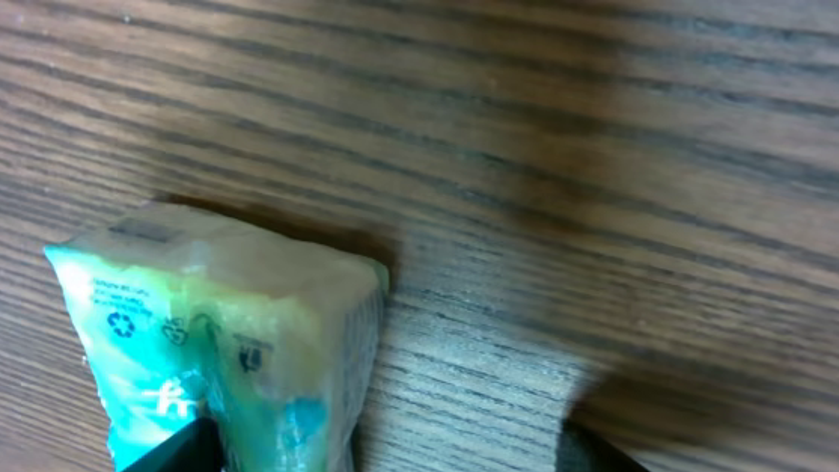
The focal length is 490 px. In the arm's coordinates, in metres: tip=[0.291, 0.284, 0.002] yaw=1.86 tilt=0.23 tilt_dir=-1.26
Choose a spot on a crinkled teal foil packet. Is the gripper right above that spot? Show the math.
Crinkled teal foil packet: at (223, 311)
Spot straight below the gripper: (412, 415)
Error right in the image ≈ -0.024 m
Error up in the image ≈ 0.035 m
Image right, in the arm's axes = (cos(yaw), sin(yaw)) = (cos(1.86), sin(1.86)) = (-0.285, 0.958)
Image up, in the arm's axes = (-sin(yaw), cos(yaw)) = (-0.958, -0.285)
Move = error right × image right + error up × image up = -0.024 × (-0.285, 0.958) + 0.035 × (-0.958, -0.285) = (-0.027, -0.033) m
Goal = tip + move = (0.291, 0.284) + (-0.027, -0.033) = (0.264, 0.251) m
Distance to move = √((-0.027)² + (-0.033)²) = 0.043 m
Lined up (within 0.02 m)? 0.043 ≥ 0.02, so no
